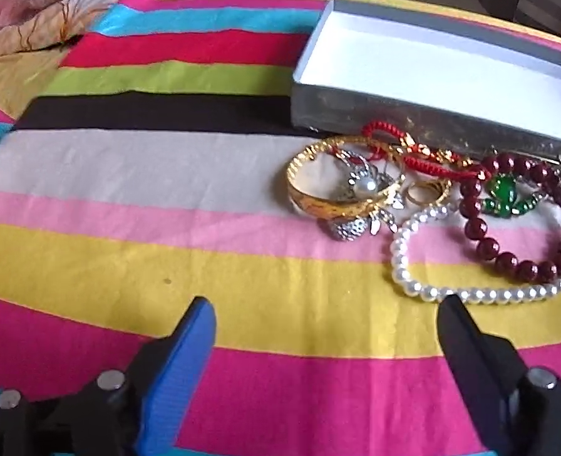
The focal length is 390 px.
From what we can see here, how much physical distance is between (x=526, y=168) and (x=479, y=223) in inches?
2.28

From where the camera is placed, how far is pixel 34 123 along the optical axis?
246 millimetres

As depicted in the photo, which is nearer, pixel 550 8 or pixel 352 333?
pixel 352 333

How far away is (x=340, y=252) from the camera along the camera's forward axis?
0.574 ft

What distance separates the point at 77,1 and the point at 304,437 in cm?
92.0

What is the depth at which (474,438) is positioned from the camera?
0.12m

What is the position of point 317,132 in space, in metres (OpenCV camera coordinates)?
(0.022, -0.058, 0.228)

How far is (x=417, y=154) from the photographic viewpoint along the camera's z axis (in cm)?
20.8

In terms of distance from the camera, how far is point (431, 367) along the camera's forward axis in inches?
5.49

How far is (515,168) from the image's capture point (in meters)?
0.19

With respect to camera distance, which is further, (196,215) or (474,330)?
(196,215)

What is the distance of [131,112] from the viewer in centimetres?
24.6

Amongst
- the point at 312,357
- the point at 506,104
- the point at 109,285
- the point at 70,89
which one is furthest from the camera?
the point at 70,89

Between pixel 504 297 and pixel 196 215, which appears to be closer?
pixel 504 297

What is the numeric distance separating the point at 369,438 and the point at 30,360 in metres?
0.15

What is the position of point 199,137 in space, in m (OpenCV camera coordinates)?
(-0.050, -0.054, 0.227)

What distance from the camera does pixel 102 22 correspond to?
0.34 metres

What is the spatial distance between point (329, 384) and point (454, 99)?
218mm

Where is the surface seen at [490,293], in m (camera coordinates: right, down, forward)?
(0.093, 0.031, 0.152)

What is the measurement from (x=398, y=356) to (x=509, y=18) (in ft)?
3.98

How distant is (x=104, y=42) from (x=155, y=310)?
11.74 inches

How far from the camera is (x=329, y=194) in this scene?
0.646 ft

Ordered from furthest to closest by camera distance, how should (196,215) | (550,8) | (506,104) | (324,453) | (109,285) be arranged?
(550,8)
(506,104)
(196,215)
(109,285)
(324,453)
